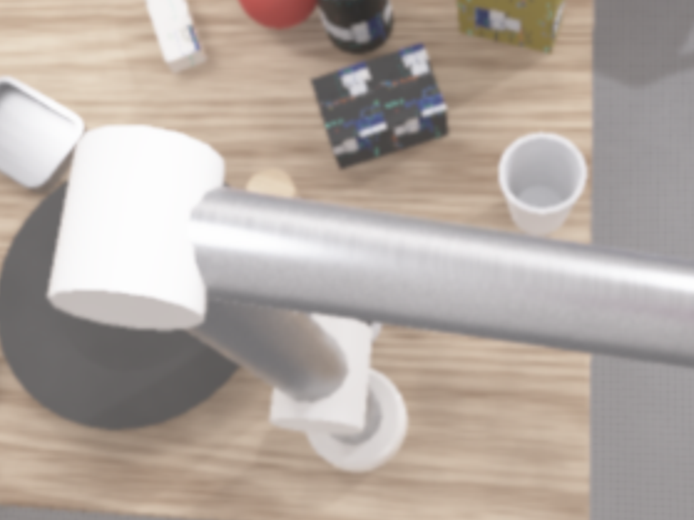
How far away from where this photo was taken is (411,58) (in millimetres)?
934

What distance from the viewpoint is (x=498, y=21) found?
3.131 feet

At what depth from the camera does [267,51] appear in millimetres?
1023

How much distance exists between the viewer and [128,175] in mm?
418

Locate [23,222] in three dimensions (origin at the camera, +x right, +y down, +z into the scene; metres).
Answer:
(-0.305, -0.036, 0.981)

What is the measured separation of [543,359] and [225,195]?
20.43 inches

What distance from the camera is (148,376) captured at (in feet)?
3.049

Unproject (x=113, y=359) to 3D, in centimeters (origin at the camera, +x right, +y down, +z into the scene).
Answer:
(-21.2, 8.9, 94.2)

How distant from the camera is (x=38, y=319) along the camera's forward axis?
37.72 inches

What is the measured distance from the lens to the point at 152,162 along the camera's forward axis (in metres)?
0.421

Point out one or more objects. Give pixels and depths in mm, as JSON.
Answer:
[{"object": "tray", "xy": [21, 135], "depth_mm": 1029}, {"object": "box", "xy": [175, 28], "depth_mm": 1018}, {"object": "cup", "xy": [541, 182], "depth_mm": 931}]

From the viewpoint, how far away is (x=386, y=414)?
2.822 feet

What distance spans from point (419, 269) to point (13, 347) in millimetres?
615
